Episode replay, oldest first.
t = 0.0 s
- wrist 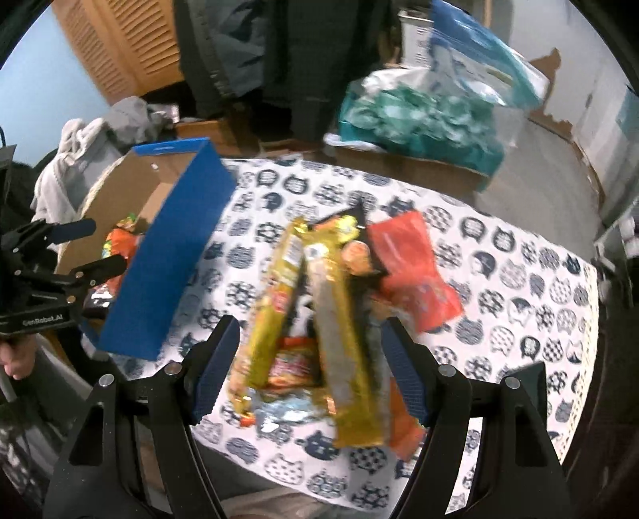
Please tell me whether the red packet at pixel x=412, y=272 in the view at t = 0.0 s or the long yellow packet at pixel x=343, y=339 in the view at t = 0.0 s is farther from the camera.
the red packet

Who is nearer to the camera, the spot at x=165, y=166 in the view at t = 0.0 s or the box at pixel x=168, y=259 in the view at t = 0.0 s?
the box at pixel x=168, y=259 in the view at t = 0.0 s

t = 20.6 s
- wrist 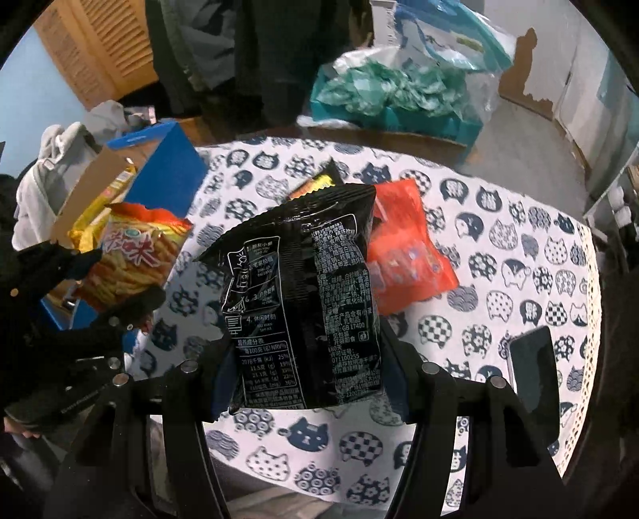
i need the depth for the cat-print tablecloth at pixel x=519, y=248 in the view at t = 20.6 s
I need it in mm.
about 226mm

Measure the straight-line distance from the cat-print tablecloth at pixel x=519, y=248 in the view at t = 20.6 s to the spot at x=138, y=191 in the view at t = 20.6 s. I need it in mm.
about 471mm

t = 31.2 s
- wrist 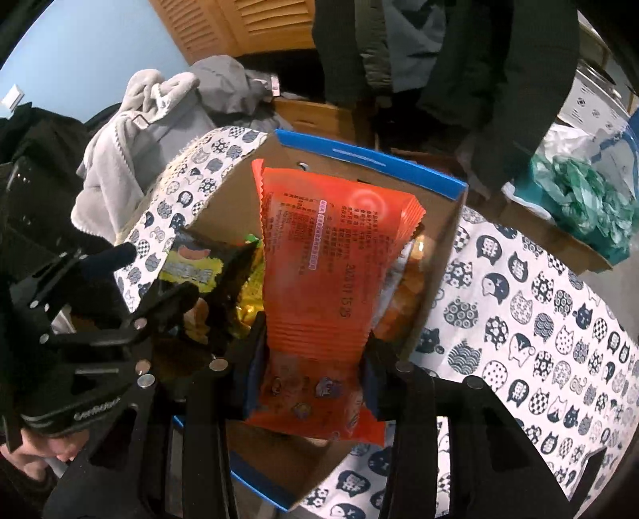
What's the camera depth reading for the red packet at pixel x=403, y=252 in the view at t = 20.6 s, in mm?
about 234mm

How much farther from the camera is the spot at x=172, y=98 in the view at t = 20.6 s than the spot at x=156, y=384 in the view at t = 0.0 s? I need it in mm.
474mm

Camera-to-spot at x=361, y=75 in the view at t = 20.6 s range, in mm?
about 336mm

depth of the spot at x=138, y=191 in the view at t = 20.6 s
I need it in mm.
about 233mm

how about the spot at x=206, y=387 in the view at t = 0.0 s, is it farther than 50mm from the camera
yes

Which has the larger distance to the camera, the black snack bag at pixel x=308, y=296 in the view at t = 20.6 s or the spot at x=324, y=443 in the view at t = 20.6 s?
the spot at x=324, y=443 in the view at t = 20.6 s

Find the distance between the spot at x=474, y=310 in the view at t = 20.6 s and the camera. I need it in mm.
about 223mm

